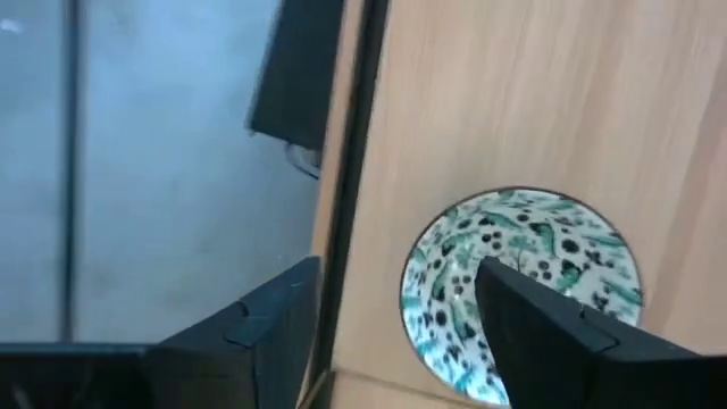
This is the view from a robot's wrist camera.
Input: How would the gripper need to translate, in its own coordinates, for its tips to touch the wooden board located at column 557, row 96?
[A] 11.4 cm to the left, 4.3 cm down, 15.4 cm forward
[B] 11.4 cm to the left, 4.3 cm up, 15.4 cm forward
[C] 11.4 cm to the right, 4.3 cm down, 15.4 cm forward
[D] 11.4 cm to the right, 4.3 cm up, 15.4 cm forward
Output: [D] 11.4 cm to the right, 4.3 cm up, 15.4 cm forward
